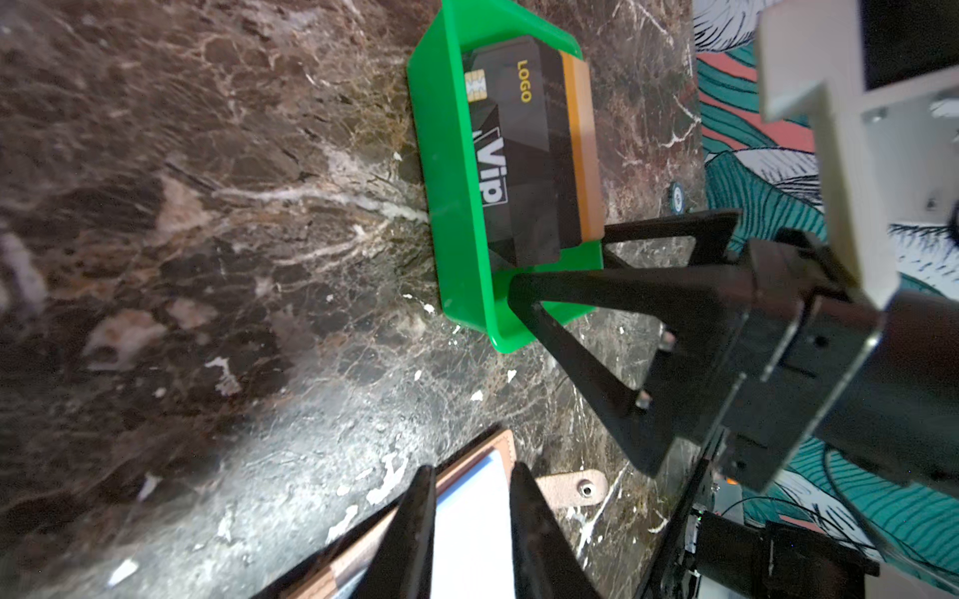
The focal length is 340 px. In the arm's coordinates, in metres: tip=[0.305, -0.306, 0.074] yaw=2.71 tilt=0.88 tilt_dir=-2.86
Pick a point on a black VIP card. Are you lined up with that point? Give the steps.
Black VIP card: pixel (518, 155)
Spot straight below the gripper: (368, 429)
Error right in the image ~ 0.046 m
Error up in the image ~ 0.107 m
Image right, in the arm's axes = (cos(yaw), sin(yaw)) = (cos(2.71), sin(2.71)) = (-0.908, 0.418)
Image up, in the arm's axes = (-sin(yaw), cos(yaw)) = (-0.418, -0.908)
Move = error right * image right + error up * image up = 0.046 * (-0.908, 0.418) + 0.107 * (-0.418, -0.908) = (-0.086, -0.078) m
Target = tip + move = (0.305, -0.306) + (-0.086, -0.078) = (0.219, -0.384) m
Length of the move = sqrt((-0.086)**2 + (-0.078)**2) = 0.116 m
Lined up (within 0.02 m)? 0.116 >= 0.02, so no
